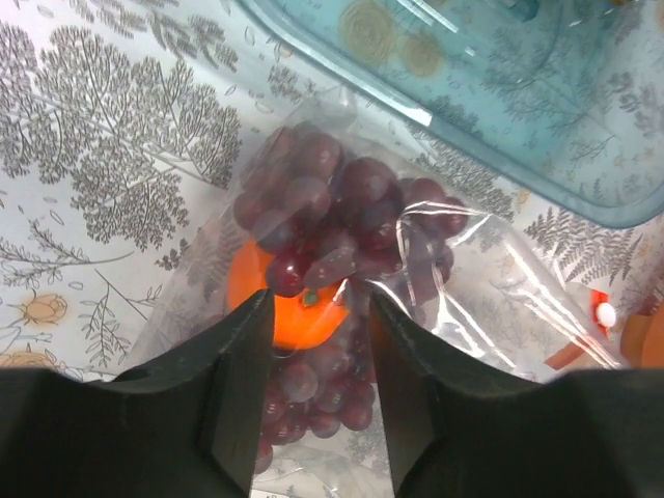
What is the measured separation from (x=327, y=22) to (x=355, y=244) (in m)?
0.144

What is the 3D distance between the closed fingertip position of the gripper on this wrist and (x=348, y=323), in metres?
0.077

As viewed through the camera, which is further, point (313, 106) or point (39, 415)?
point (313, 106)

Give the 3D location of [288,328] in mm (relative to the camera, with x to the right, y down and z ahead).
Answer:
(-18, 40, 215)

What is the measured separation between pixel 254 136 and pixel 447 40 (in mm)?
148

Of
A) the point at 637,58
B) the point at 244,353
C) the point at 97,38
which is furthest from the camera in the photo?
the point at 637,58

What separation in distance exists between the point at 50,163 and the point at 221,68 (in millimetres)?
103

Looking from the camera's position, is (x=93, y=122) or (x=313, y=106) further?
(x=313, y=106)

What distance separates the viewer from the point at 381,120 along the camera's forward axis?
0.884 feet

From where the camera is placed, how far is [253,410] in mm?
105

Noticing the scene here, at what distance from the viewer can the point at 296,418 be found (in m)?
0.234

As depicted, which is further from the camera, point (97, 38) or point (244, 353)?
point (97, 38)

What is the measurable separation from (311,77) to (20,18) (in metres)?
0.147

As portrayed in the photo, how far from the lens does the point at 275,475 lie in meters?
0.309

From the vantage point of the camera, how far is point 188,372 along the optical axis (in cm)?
7.4

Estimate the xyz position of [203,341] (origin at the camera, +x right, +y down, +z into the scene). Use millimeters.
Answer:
(-28, 21, 95)

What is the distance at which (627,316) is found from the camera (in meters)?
0.424

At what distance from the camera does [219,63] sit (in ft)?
0.742

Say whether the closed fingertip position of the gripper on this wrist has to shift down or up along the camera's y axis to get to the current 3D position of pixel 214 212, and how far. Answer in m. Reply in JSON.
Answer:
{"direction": "up", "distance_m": 0.042}

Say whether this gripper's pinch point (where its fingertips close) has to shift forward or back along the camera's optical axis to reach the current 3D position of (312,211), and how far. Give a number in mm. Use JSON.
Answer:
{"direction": "forward", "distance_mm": 39}

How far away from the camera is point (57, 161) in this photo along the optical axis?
209mm

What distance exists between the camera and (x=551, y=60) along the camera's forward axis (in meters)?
0.307

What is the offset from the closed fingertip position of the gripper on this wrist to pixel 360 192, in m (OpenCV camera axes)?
(0.018, -0.045, 0.036)

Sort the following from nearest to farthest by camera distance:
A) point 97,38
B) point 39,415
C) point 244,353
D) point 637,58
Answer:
point 39,415 → point 244,353 → point 97,38 → point 637,58

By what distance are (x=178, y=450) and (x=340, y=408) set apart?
7.83 inches

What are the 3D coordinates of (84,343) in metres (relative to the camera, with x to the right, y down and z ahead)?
(-0.140, 0.053, 0.236)

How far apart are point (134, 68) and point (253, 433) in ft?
0.644
